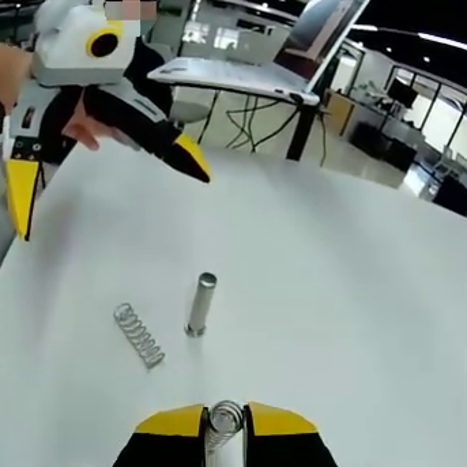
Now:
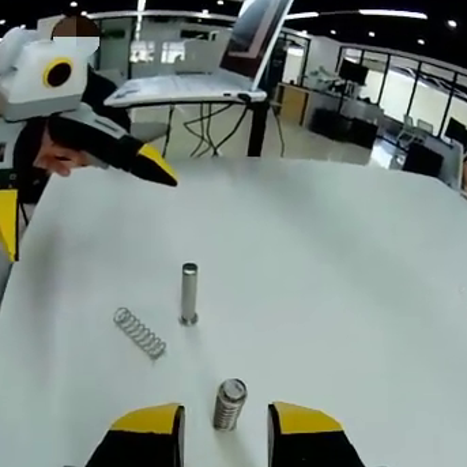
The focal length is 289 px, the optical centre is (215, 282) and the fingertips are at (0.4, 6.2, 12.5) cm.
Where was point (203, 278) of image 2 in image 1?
[219, 291]
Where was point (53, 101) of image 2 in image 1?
[93, 72]
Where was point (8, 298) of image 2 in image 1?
[9, 265]
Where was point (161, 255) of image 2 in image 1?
[178, 251]
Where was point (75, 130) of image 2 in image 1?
[112, 105]
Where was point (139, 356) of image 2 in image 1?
[134, 362]
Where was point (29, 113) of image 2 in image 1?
[65, 80]
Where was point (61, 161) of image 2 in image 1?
[92, 134]
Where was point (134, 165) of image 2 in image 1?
[167, 153]
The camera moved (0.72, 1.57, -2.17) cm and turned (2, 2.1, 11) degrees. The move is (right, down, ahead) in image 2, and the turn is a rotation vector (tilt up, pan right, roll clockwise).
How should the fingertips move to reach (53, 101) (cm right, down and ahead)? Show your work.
Match in image 1: (93, 72)
Lens distortion: too large to triangulate
Estimated depth: about 16.4 cm
Right of the camera: about -12.4 cm
Down from the camera: about -13.9 cm
Offset = (right, down, depth) - fingertips = (-12.4, -13.9, 16.4) - (0.4, 6.2, 12.5) = (-12.8, -20.1, 3.9) cm
Would the fingertips close on that exact spot? no
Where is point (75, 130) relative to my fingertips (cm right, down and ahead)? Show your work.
Match in image 1: (112, 105)
Lens distortion: too large to triangulate
Estimated depth: about 20.8 cm
Right of the camera: about -12.3 cm
Down from the camera: about -13.4 cm
Offset = (right, down, depth) - fingertips = (-12.3, -13.4, 20.8) - (0.4, 6.2, 12.5) = (-12.7, -19.6, 8.3) cm
Would the fingertips close on that exact spot? no
